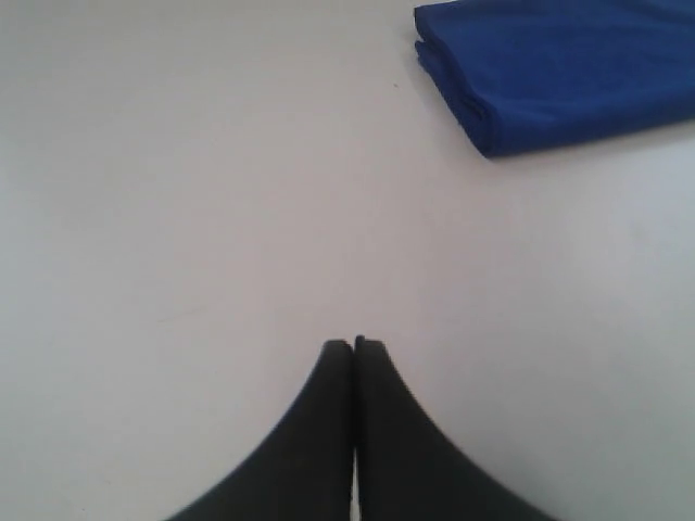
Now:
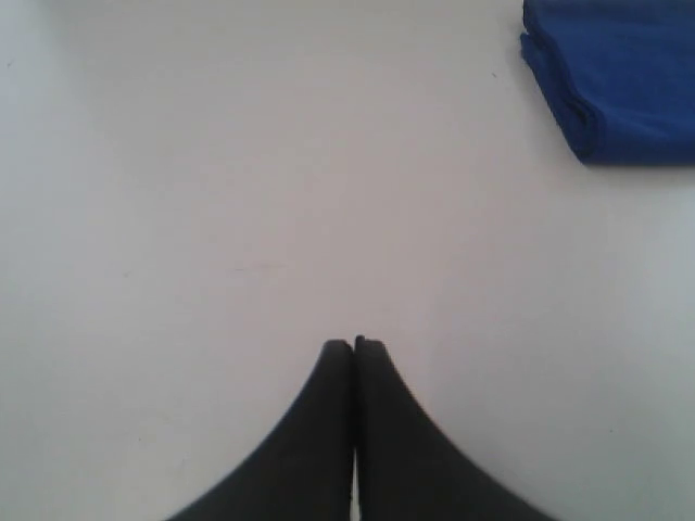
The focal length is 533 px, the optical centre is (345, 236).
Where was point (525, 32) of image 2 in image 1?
[419, 39]
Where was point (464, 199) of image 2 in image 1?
[379, 210]
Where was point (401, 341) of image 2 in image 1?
hidden
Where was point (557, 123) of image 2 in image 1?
[459, 122]
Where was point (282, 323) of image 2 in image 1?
[213, 366]
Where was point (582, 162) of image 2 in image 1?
[485, 156]
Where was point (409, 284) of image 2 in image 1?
[336, 303]
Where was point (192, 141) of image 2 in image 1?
[103, 195]
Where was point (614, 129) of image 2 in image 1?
[507, 122]
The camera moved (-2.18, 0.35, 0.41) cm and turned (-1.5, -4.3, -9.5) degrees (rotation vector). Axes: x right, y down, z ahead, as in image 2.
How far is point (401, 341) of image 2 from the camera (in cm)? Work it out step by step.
In image 1: hidden, so can't triangulate
Depth ~ 24.8 cm
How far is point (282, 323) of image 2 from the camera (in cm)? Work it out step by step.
In image 1: (213, 366)
Lens distortion: small
With the camera's turn undone = (213, 366) rotated by (1.5, 4.3, 9.5) degrees = (237, 330)
Disparity in x = 237 - 282 = -45 px
Pixels from centre = 237 - 345 = -108 px
Depth = (focal length * move right - pixels from centre * move ahead) / disparity = (533 * (-2.18) - (-108) * 0.41) / (-45) = (-1161.94 - (-44.28)) / (-45) = -1117.66 / (-45) = 24.8 cm
